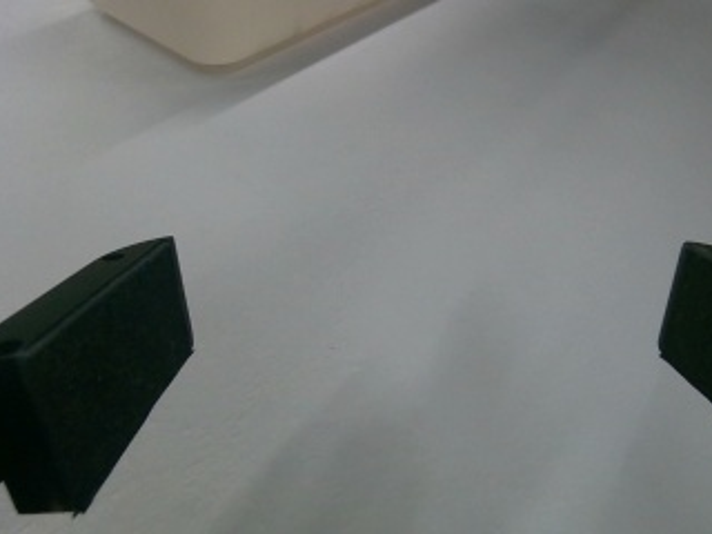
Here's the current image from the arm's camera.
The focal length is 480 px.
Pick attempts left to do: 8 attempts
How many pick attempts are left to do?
There are 8 attempts left to do.
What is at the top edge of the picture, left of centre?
A smooth cream object, possibly a bin, partly cut off
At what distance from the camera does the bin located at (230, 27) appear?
The bin located at (230, 27) sits about 9.3 inches away.
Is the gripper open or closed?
The gripper is open, with its jaws wide apart.
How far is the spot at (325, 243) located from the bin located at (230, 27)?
5.0 inches
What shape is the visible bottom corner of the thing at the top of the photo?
The corner is rounded.
